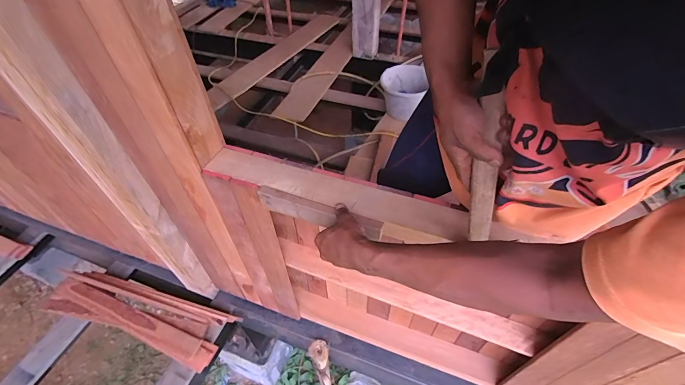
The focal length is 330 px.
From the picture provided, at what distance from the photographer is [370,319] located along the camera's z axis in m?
1.040

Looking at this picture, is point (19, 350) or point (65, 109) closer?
point (65, 109)

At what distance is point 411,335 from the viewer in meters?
0.999

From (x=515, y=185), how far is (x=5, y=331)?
9.354ft

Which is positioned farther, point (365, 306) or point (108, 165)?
point (365, 306)

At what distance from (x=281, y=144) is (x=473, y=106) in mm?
1405

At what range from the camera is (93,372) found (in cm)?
187.0

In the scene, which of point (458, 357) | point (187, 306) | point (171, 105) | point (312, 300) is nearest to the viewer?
point (171, 105)

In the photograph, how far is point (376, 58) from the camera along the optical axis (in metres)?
2.210

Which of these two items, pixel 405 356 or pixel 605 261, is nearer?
pixel 605 261

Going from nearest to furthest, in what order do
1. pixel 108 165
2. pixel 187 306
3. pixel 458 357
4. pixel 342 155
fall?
pixel 108 165 → pixel 458 357 → pixel 187 306 → pixel 342 155

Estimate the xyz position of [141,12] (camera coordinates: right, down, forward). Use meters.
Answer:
(-0.277, -0.248, 0.460)

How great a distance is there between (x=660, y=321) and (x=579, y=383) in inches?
24.91

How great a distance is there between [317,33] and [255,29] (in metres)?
0.486

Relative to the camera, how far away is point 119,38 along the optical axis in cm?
46.9

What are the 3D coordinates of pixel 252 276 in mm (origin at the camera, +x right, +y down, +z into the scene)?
(-256, 240, 954)

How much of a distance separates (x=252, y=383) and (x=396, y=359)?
1177mm

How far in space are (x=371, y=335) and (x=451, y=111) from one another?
2.683 feet

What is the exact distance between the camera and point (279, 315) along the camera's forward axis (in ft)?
3.630

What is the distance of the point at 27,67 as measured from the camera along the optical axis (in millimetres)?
510

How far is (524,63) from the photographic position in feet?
1.150

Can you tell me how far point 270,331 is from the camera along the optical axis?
4.146 ft

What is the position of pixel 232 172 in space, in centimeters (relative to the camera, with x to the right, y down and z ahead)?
(-21.4, -3.8, 65.0)
